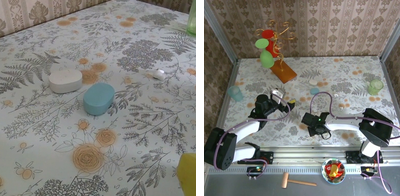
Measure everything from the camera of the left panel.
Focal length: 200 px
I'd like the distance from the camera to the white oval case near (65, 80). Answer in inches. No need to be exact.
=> approx. 13 in
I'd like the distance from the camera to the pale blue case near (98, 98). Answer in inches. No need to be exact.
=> approx. 12 in
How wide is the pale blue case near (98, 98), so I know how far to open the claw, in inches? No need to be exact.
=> approx. 2 in
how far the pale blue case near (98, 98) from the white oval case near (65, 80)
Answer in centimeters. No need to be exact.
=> approx. 7 cm
